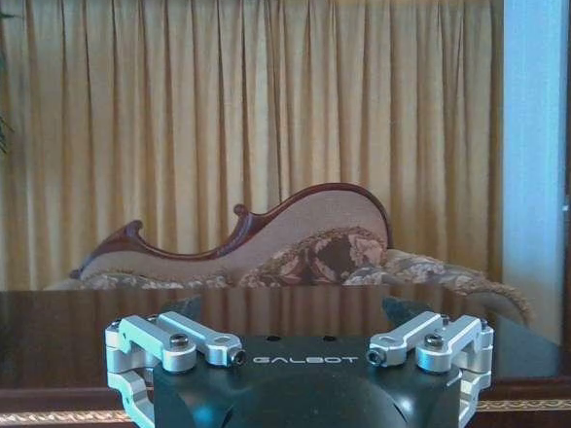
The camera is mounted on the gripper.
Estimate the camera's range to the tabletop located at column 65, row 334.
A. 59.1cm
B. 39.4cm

A

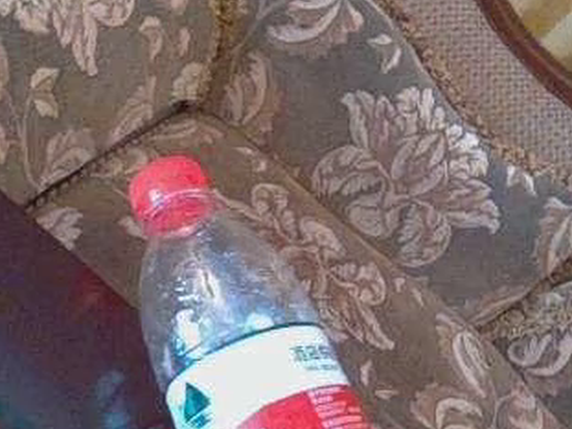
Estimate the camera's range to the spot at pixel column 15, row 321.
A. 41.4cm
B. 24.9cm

B

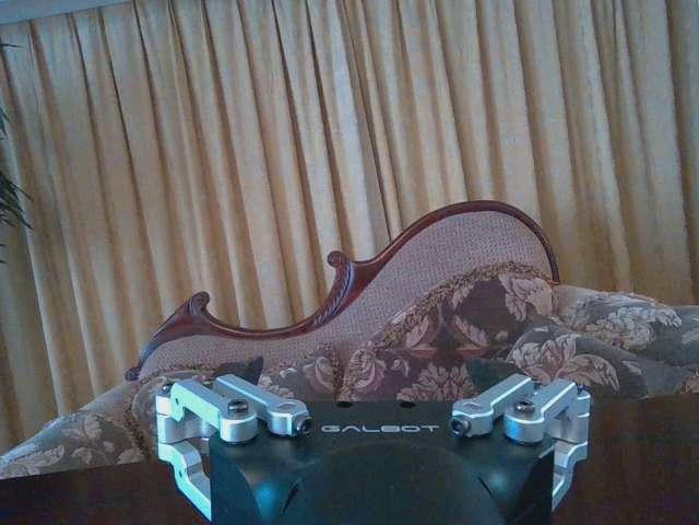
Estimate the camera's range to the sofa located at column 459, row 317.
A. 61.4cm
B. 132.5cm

B

